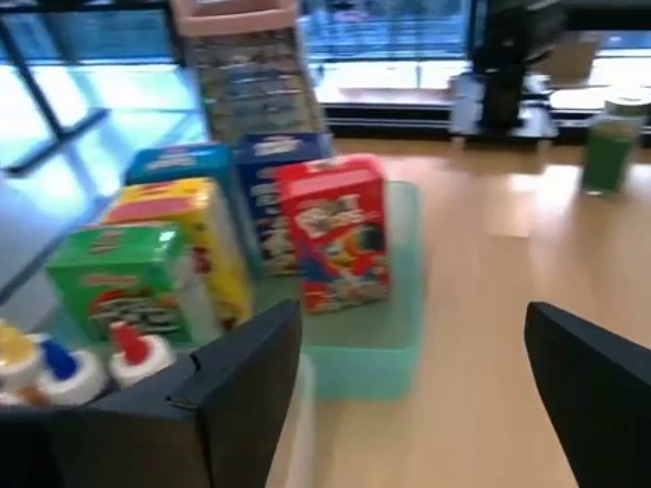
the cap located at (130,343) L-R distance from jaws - left: 5.3 inches
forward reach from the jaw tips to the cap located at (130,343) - 4.0 inches
